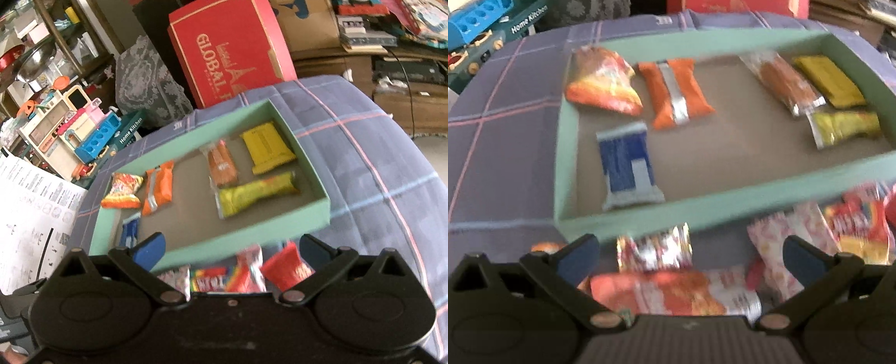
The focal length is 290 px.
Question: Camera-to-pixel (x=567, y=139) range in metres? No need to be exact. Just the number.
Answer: 0.25

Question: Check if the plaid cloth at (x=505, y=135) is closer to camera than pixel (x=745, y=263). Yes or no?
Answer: No

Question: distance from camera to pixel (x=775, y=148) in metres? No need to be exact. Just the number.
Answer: 0.28

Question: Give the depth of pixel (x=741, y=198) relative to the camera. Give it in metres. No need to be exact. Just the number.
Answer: 0.20

